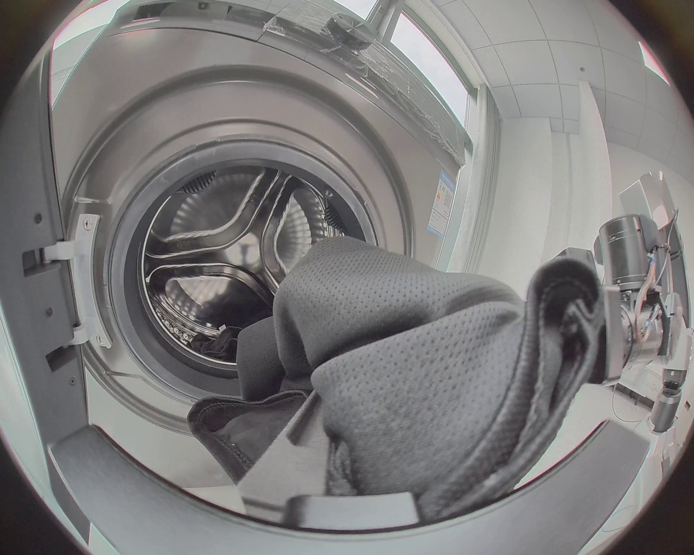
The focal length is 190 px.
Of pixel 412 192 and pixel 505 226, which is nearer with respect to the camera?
pixel 412 192

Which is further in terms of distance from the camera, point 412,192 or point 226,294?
point 226,294

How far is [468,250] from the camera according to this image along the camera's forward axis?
1.61 m

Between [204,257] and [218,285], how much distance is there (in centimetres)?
7.5

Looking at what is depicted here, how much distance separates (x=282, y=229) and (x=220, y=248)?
15.4cm

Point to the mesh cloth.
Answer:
(406, 361)

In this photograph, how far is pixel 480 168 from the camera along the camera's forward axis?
1.46 metres

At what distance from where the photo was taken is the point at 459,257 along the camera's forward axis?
162.9 centimetres

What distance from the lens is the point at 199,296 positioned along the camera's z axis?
38.1 centimetres

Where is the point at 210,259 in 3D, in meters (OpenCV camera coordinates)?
(-0.307, -0.040, 0.368)

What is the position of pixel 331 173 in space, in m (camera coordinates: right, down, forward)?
(-0.016, -0.107, 0.179)

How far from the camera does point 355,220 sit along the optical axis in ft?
0.72

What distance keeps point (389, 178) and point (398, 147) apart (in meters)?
0.04

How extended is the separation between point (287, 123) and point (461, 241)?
1.89m

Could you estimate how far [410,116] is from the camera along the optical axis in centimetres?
19.8

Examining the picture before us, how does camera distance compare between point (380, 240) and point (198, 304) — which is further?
point (198, 304)

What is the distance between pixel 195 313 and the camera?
15.02 inches

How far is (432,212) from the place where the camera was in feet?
0.94
